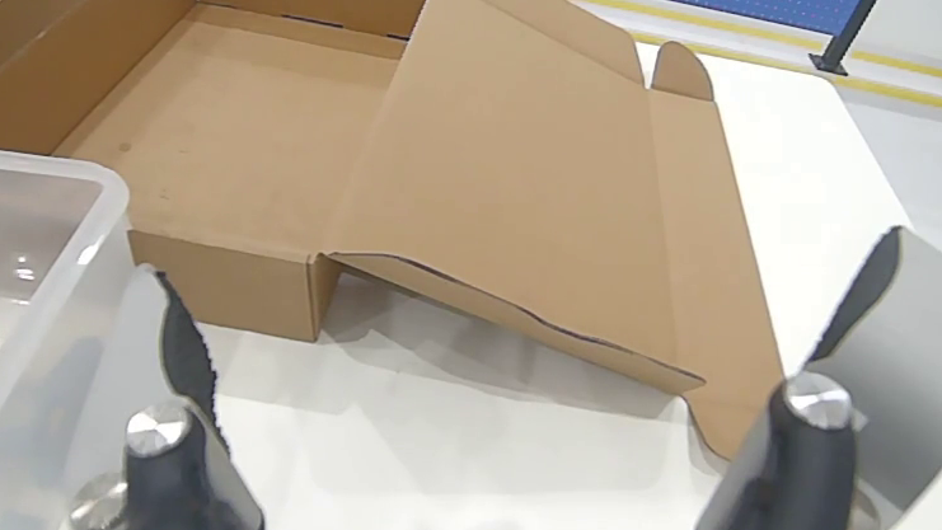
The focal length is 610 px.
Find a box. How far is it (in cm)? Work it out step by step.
Pixel: (498, 164)
Opposite edges: (16, 55), (749, 243)
Span in pixels = sqrt((749 - 16)**2 + (243 - 55)**2) = 757 px
True span ~ 47.8 cm
Depth = focal length * true span / span in pixels = 610 * 47.8 / 757 = 38.5 cm
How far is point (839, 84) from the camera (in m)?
2.310
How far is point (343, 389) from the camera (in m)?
0.304
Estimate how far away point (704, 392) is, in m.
0.330
